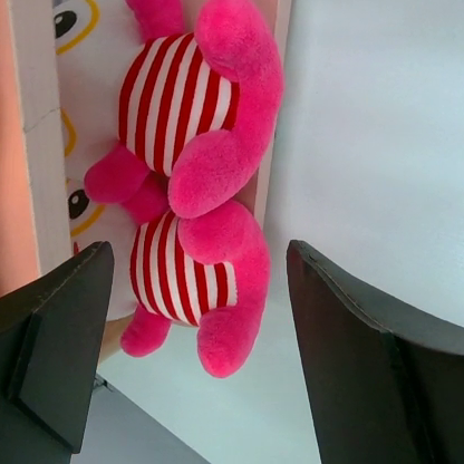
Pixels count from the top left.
**Based on the image, should the gripper go left or right to retreat from the pink-striped stuffed toy at pixel 171,107?
Options: left | right**
right

**Along the gripper's pointing axis, does a displacement of 23 cm bring the fingertips beyond the plane level with the pink-striped stuffed toy at pixel 171,107?
Options: No | Yes**
Yes

